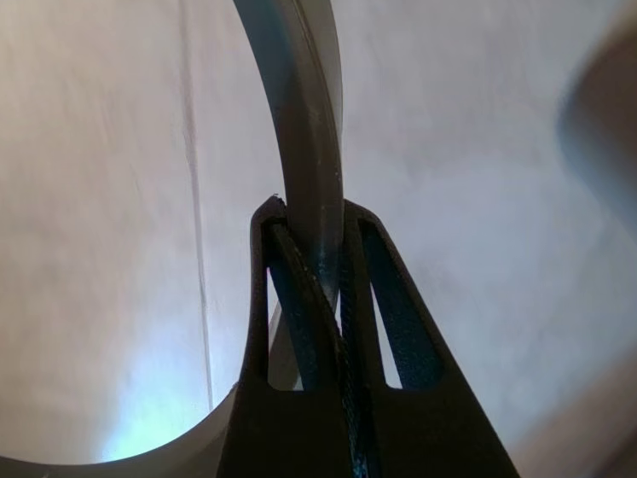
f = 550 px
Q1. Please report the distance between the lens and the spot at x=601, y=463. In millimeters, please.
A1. 805 mm

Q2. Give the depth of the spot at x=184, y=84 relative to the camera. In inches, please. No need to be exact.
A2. 10 in

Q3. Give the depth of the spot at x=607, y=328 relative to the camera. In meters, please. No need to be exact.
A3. 0.57 m

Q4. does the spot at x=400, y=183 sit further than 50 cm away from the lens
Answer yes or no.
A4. no

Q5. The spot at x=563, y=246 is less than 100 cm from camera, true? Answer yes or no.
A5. yes

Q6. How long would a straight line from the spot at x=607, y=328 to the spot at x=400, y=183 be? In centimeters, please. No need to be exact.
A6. 35 cm

